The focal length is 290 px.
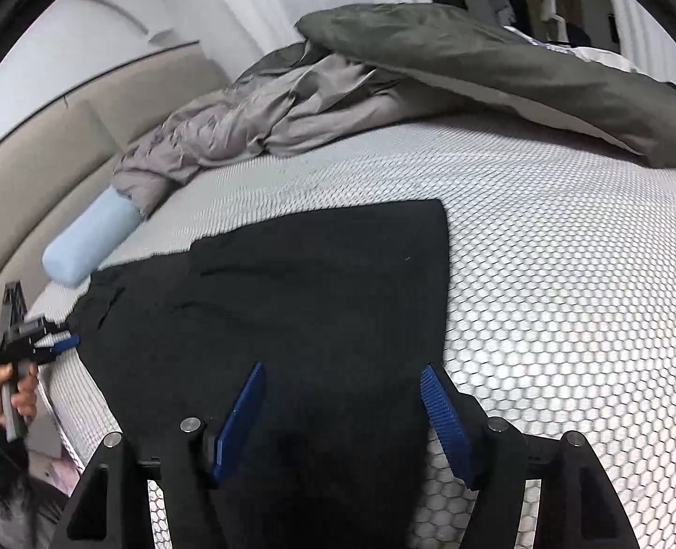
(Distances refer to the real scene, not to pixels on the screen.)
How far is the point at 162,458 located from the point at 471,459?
0.081m

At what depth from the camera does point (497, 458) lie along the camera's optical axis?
0.053 meters

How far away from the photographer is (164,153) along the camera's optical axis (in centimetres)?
71.3

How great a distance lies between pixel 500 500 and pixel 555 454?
0.95 inches

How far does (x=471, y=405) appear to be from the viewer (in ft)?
0.259

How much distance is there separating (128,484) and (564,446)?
4.61 inches

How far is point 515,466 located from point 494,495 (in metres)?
0.011

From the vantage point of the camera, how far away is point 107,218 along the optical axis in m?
0.640

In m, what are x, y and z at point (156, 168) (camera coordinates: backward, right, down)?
(-0.711, -0.547, -0.331)

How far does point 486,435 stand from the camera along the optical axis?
64mm

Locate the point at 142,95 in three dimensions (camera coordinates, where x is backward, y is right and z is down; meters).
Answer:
(-0.984, -0.966, -0.907)

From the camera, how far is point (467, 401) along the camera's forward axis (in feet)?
0.267

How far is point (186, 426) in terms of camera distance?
6.8 centimetres

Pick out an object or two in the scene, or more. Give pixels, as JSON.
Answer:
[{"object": "beige headboard", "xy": [38, 150]}, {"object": "bed", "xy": [564, 277]}, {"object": "rumpled grey duvet", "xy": [377, 80]}, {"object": "light blue bolster", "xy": [90, 240]}, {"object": "pants", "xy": [292, 301]}]

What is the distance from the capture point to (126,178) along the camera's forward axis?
68.3 centimetres
